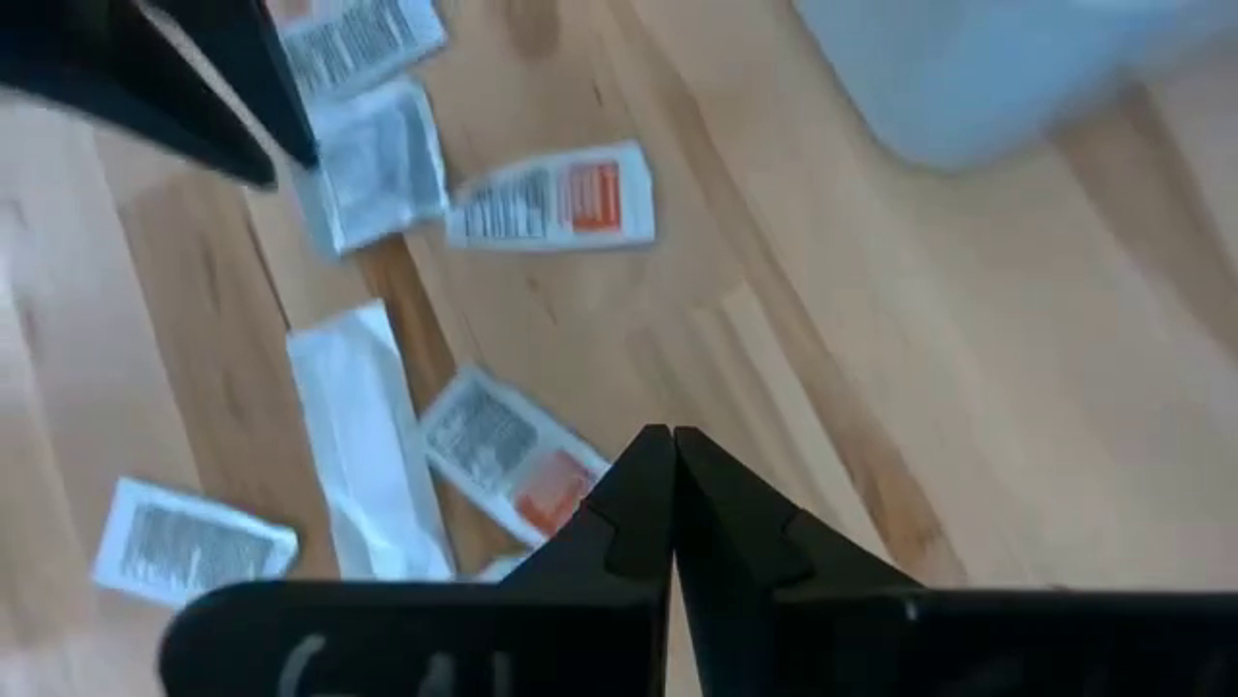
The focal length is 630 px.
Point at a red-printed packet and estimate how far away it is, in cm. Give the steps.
Pixel: (523, 465)
Opposite edges: (472, 498), (541, 409)
Size in pixels = sqrt((541 - 472)^2 + (498 - 409)^2) = 113 px
Real size: about 3.2 cm
Depth = focal length * real size / size in pixels = 630 * 3.2 / 113 = 17.8 cm
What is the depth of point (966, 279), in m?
0.17
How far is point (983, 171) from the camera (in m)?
0.18
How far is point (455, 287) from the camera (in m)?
0.19
